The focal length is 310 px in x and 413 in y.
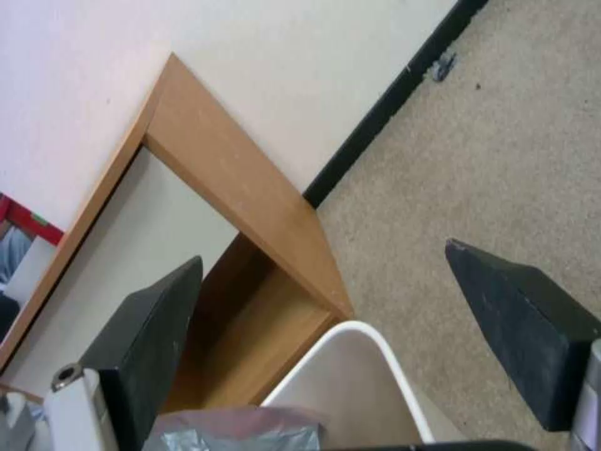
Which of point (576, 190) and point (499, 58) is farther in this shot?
point (499, 58)

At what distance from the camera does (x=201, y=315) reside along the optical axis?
0.860 meters

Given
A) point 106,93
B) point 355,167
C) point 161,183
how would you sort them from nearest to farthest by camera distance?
point 161,183, point 106,93, point 355,167

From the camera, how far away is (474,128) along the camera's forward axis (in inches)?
24.28

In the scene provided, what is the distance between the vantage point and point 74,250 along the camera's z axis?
0.393 metres

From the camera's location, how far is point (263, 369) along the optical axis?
24.27 inches

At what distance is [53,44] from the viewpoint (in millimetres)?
579

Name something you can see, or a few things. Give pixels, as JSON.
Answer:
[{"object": "trash can", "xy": [375, 369]}]

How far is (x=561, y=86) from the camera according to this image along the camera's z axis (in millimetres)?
528

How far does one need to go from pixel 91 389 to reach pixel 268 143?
2.420ft

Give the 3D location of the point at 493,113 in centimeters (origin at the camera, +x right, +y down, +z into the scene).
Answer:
(37.8, -16.6, 60.0)

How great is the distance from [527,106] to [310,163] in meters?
0.487

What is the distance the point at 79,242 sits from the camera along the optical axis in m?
0.376

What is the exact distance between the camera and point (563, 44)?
0.560m

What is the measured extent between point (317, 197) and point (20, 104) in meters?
0.671

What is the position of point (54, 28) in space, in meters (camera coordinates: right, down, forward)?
(-0.464, -0.278, 0.569)

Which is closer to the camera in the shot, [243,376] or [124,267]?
[124,267]

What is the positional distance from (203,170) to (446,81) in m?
0.605
